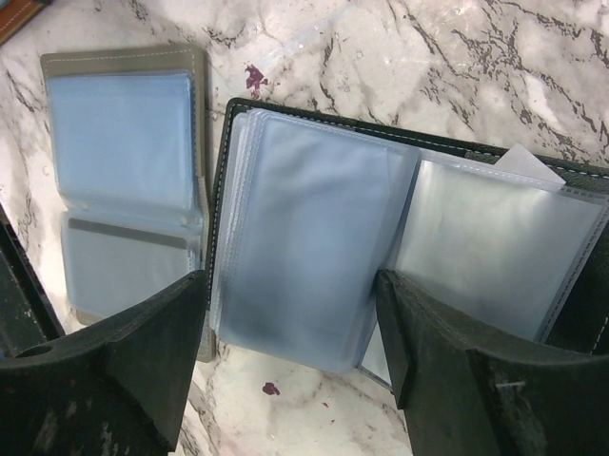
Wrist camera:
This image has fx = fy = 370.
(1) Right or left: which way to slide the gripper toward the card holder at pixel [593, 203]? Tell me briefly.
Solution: Compared with the jaws, the card holder at pixel [593, 203] is off to the right.
